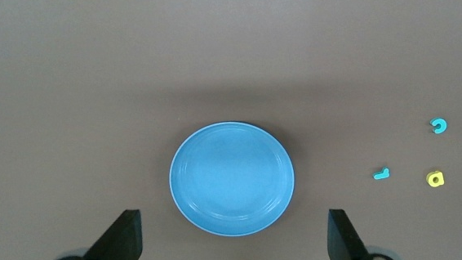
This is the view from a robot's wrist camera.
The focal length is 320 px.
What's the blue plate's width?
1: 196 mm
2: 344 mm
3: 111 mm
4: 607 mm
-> 1
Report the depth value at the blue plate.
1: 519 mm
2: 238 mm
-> 1
